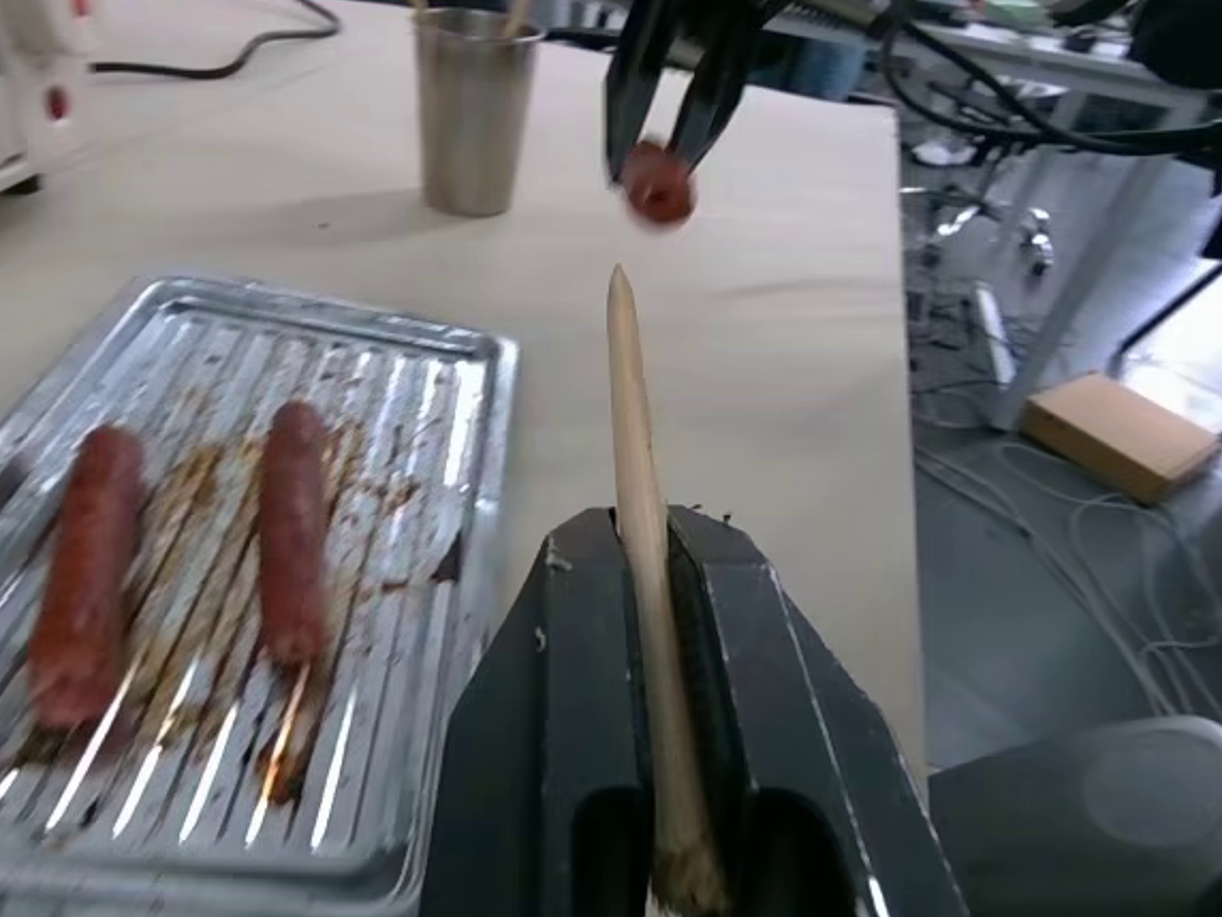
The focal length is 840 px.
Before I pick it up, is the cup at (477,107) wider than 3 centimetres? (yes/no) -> Yes
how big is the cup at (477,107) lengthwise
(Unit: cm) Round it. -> 10 centimetres
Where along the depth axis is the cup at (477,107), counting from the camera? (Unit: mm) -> 395 millimetres
